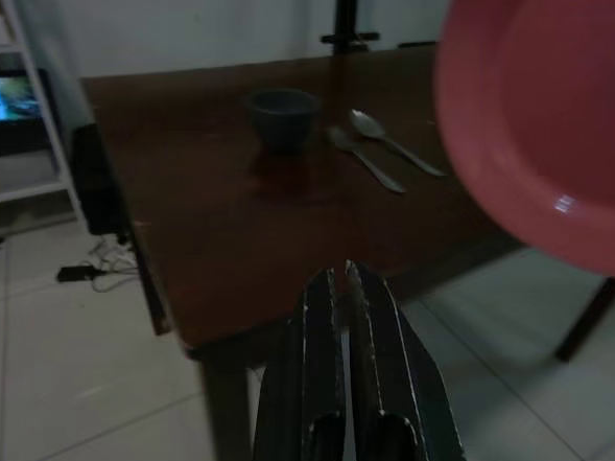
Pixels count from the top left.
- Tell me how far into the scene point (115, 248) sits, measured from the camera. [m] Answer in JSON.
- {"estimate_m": 1.36}
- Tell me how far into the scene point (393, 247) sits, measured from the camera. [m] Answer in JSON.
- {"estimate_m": 0.40}
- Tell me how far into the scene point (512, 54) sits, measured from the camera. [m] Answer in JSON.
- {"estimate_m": 0.24}
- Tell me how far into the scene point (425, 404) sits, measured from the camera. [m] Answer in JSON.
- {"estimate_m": 0.07}
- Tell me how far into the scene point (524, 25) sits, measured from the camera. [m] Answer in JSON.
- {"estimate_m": 0.23}
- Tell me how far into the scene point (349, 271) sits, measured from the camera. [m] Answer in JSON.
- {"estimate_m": 0.10}
